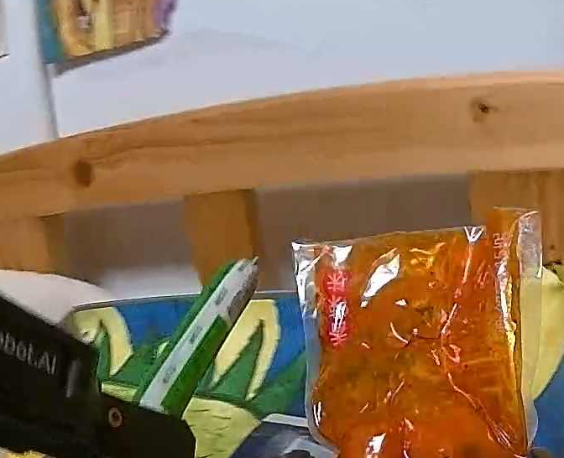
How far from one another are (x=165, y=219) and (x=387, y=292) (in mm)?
312

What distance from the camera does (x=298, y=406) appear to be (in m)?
0.321

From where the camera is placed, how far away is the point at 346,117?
36.1 centimetres

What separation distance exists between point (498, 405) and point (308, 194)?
0.274 m

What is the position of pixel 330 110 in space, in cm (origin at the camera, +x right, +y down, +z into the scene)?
(2.7, -7.0, 36.4)

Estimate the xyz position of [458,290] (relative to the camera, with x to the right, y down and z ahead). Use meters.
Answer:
(0.042, 0.014, 0.144)

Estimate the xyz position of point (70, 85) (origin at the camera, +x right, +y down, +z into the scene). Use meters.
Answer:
(-0.188, -0.127, 0.516)

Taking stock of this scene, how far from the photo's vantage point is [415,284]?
0.485 feet

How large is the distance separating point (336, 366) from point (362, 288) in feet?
0.067

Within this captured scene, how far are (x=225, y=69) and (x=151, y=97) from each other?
7.0 centimetres

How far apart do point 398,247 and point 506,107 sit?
0.205m

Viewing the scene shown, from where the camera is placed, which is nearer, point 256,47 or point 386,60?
point 386,60

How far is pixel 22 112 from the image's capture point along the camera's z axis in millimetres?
545

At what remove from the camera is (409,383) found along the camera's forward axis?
5.43 inches

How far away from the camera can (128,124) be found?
16.78 inches

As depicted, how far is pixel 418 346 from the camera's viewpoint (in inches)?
5.57

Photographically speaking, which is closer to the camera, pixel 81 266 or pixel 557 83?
pixel 557 83

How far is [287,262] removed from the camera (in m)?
0.412

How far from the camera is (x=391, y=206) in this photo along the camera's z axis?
378 millimetres

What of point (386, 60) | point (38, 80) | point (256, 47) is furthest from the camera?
point (38, 80)

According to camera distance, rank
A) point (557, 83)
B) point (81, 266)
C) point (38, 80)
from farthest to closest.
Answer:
point (38, 80) > point (81, 266) > point (557, 83)

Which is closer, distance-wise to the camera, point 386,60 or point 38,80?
point 386,60

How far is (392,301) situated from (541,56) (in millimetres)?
290
